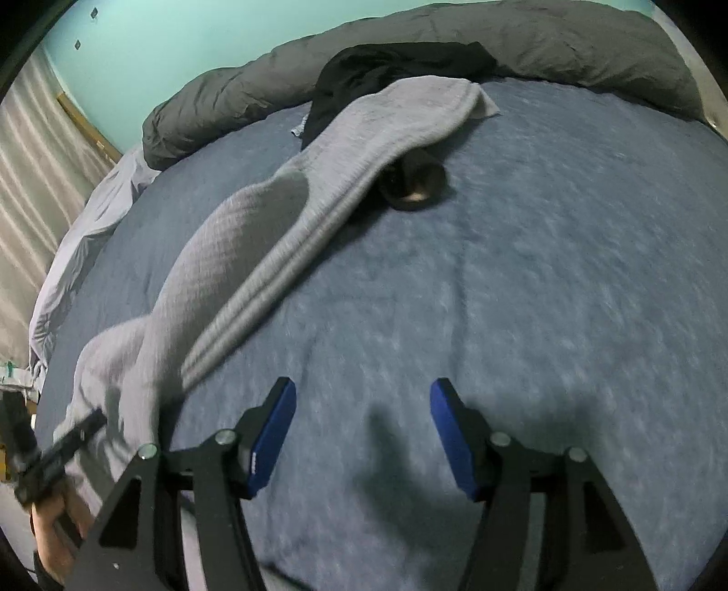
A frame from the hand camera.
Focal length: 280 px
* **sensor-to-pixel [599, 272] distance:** 16.7 cm
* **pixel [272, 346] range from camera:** 22.7 cm
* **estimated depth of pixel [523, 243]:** 20.4 cm
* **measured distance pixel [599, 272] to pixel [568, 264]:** 3.0 cm
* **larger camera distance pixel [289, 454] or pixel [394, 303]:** pixel [394, 303]
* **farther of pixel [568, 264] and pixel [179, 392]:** pixel [179, 392]
